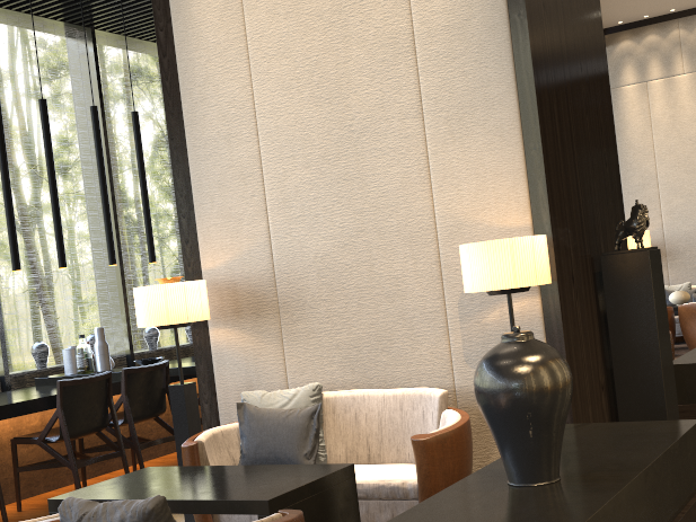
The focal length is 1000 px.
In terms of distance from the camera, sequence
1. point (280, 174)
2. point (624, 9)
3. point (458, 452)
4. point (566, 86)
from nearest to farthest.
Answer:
point (458, 452) < point (566, 86) < point (280, 174) < point (624, 9)

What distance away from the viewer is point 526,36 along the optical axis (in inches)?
176

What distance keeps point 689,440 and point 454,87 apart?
1.96 m

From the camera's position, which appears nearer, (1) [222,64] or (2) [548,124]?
(2) [548,124]

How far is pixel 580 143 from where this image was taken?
4963 mm

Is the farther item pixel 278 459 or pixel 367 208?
pixel 367 208

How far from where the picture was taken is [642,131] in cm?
1302

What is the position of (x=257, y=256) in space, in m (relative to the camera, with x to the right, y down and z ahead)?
(-0.48, -0.02, 5.29)

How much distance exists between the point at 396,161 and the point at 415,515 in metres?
2.35

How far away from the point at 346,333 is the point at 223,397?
0.88m

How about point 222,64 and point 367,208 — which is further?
point 222,64

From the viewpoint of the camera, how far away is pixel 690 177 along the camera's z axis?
41.8 ft

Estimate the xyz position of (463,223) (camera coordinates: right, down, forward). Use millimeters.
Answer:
(542, -174, 4693)

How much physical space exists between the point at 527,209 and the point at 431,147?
1.86 feet

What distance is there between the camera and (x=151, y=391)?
6992mm

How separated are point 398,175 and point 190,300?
123 centimetres

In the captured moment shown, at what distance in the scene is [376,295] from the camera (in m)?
4.94

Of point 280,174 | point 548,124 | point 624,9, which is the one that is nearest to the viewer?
point 548,124

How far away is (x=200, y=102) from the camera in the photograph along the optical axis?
5446 millimetres

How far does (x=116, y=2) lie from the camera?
357 inches

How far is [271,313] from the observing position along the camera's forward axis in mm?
5266

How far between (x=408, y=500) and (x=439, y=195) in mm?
1443

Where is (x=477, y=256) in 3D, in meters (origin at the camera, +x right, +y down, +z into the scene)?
(0.54, -0.02, 4.15)
